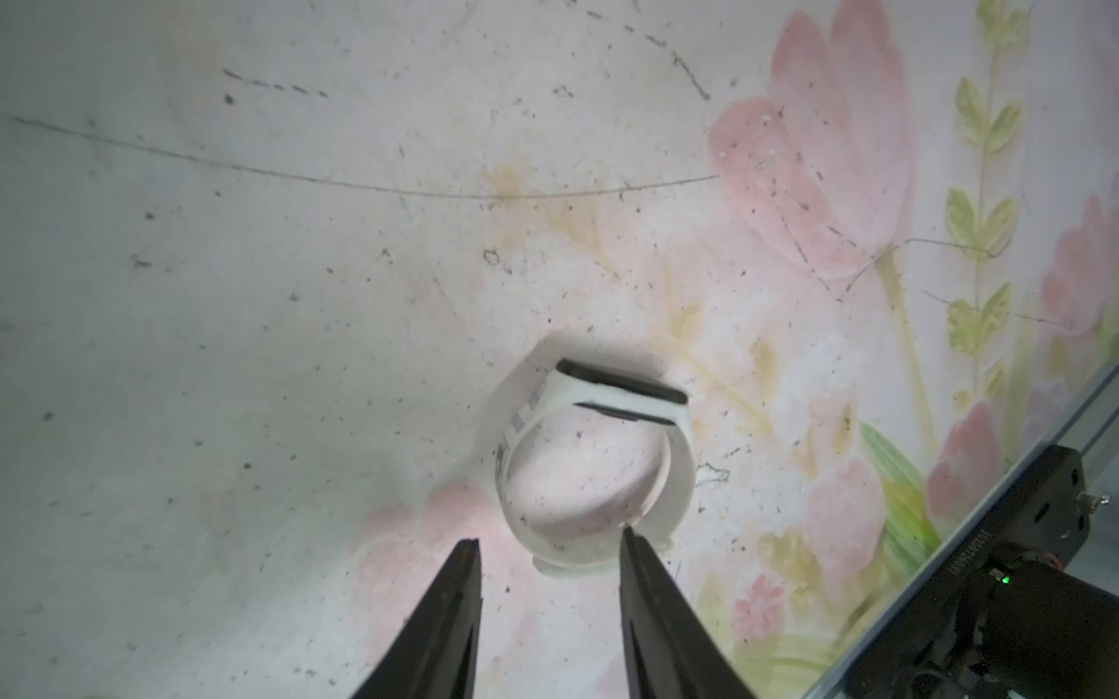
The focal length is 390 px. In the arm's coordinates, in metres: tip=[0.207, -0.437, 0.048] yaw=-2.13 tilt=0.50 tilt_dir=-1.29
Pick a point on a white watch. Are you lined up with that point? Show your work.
White watch: at (610, 394)
Spot straight below the gripper: (515, 495)
Error right in the picture ≈ 0.024 m
Error up in the picture ≈ 0.034 m
Picture right, in the arm's axes = (cos(yaw), sin(yaw)) = (cos(-2.13), sin(-2.13)) = (-0.531, -0.848)
Picture up, in the arm's axes = (-sin(yaw), cos(yaw)) = (0.848, -0.531)
Move = error right × picture right + error up × picture up = 0.024 × (-0.531, -0.848) + 0.034 × (0.848, -0.531) = (0.016, -0.038) m
New position = tip + move = (0.207, -0.437) + (0.016, -0.038) = (0.223, -0.475) m
Length of the move = √(0.016² + (-0.038)²) = 0.041 m
Lined up (within 0.02 m)? 0.041 ≥ 0.02, so no
